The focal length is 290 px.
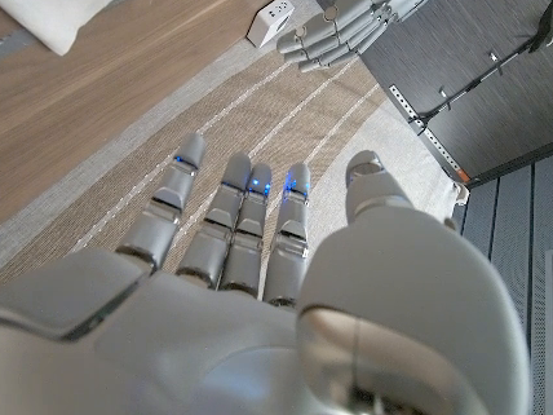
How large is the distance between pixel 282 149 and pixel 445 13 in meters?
1.668

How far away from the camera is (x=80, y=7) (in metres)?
0.287

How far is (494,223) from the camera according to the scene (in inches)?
74.33

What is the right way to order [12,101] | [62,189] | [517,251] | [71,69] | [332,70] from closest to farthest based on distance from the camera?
1. [12,101]
2. [71,69]
3. [62,189]
4. [332,70]
5. [517,251]

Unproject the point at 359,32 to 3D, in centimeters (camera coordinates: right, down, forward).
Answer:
(8.9, -17.1, 31.5)

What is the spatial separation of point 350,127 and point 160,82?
0.551m

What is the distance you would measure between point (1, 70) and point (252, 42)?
63.9 centimetres

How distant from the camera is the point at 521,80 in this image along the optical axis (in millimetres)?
1757

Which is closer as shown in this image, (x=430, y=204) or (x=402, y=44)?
(x=430, y=204)

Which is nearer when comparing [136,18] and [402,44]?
[136,18]

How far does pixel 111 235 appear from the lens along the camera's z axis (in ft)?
1.587

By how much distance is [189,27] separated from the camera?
515mm

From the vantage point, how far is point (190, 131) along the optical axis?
2.041 ft

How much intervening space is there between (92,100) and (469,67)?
216.0 cm

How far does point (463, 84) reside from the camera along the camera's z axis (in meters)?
1.933

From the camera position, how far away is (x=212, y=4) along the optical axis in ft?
1.739

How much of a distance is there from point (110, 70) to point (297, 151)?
445 mm

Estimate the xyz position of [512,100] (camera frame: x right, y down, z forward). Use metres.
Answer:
(1.477, -0.616, 1.841)

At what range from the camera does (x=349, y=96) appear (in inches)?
36.88

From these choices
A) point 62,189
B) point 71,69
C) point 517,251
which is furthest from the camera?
point 517,251

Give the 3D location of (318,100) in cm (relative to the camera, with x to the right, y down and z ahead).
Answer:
(12.3, -28.8, 85.8)

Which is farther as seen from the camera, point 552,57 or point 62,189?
point 552,57

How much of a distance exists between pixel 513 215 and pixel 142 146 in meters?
2.154
